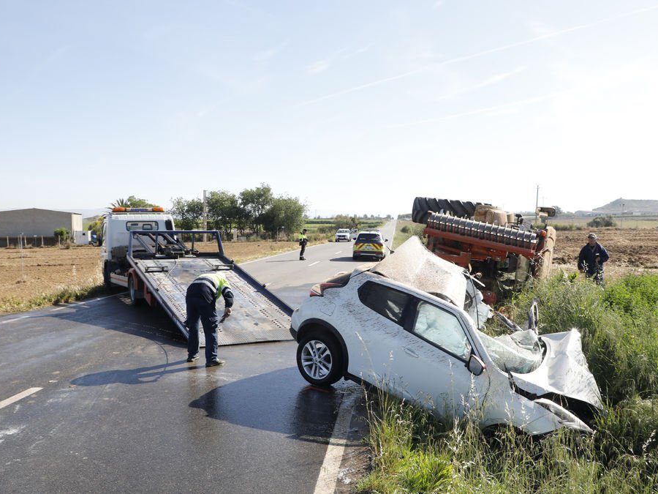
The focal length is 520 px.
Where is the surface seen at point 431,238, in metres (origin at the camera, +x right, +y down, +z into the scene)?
(2.49, -0.19, 12.44)

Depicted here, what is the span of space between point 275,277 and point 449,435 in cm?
1515

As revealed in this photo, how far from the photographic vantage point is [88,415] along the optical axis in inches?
223

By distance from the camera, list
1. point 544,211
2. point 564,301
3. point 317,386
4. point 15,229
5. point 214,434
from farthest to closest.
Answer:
point 15,229, point 544,211, point 564,301, point 317,386, point 214,434

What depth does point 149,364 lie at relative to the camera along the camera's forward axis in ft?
25.5

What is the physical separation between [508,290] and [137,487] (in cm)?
952

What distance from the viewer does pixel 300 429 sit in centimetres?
528

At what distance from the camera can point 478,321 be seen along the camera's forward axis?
709cm

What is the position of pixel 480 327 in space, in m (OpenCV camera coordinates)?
(2.11, 1.12, 7.11)

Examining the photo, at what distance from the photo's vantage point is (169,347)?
8792 mm

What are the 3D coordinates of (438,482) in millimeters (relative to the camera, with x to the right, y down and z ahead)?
(831, 1787, 3903)

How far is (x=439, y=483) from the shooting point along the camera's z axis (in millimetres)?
3893

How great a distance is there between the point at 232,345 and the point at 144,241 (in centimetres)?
652

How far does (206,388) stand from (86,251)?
50.1 meters

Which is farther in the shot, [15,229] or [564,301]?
[15,229]

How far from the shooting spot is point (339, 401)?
6135 millimetres

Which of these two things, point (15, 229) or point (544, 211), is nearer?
point (544, 211)

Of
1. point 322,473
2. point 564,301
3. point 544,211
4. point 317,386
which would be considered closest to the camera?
point 322,473

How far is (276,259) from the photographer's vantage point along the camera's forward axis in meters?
29.7

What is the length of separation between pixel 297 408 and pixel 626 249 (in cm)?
3596

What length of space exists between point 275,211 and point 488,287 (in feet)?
225

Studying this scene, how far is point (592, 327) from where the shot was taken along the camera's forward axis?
23.4ft

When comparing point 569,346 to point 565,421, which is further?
point 569,346
